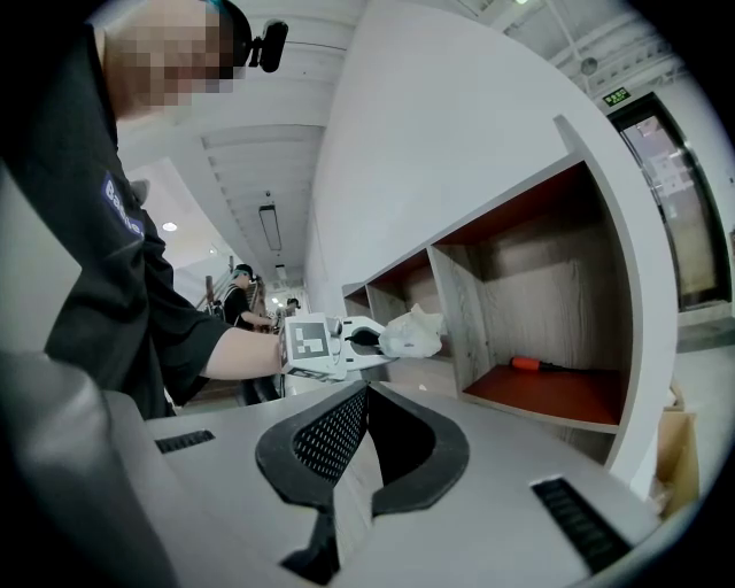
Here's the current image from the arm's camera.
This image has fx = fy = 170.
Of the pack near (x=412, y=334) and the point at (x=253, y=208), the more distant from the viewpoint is the point at (x=253, y=208).
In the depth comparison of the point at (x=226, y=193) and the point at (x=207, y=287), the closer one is the point at (x=226, y=193).
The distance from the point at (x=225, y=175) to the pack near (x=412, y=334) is 236 cm.
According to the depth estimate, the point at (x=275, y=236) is 223 cm from the camera.
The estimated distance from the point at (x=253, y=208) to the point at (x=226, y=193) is 44 cm.
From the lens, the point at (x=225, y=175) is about 134 cm away.
